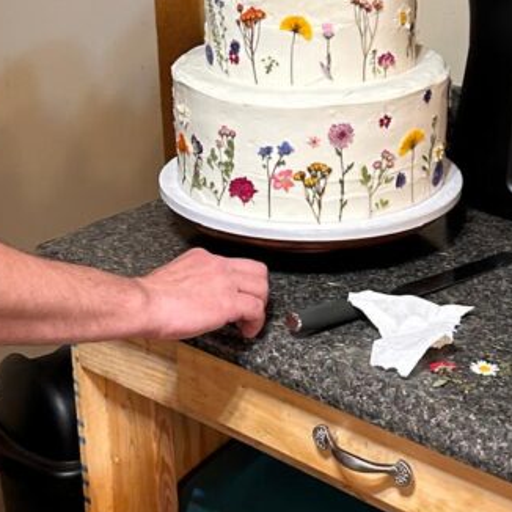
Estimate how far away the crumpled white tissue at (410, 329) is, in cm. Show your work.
Opposite edges: (347, 297), (463, 320)
Actual size ≈ 10.4 cm
Size in pixels = √((463 − 347)² + (320 − 297)²) = 118 px
Focal length ≈ 1170 px
Depth = focal length × actual size / size in pixels = 1170 × 10.4 / 118 = 103.1 cm
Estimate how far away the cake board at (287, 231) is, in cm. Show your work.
Opposite edges: (158, 197), (459, 203)
Actual size ≈ 28.9 cm
Size in pixels = √((459 − 158)² + (203 − 197)²) = 301 px
Depth = focal length × actual size / size in pixels = 1170 × 28.9 / 301 = 112.3 cm
